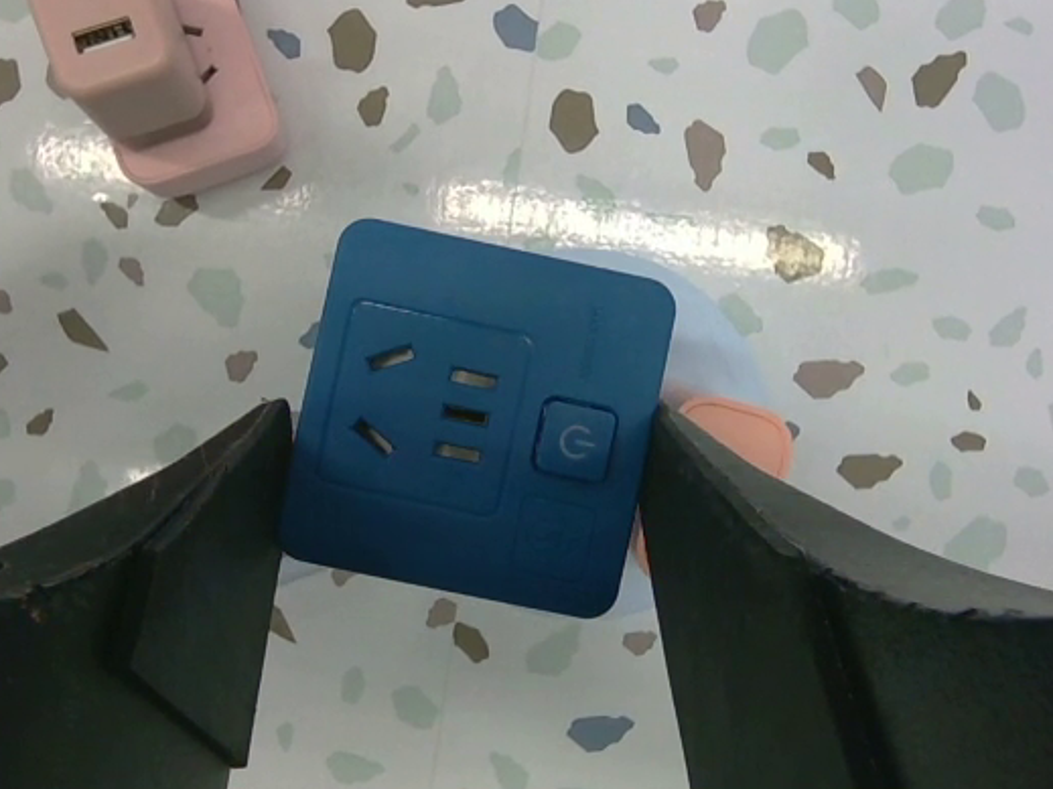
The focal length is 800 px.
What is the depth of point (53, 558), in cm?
7.8
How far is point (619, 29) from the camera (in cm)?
24.0
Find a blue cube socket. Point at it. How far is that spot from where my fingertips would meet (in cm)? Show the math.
Where the fingertips would meet: pixel (465, 424), depth: about 14.9 cm
Blue cube socket: pixel (481, 402), depth: about 13.3 cm
Ahead = object depth - fingertip depth = 13.3 - 14.9 = -1.6 cm
Right of the fingertips: about 0.3 cm
Down from the fingertips: about -0.6 cm
Total distance = sqrt(ahead^2 + right^2 + down^2) = sqrt((-1.6)^2 + 0.3^2 + (-0.6)^2) = 1.7 cm
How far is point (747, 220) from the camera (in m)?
0.24
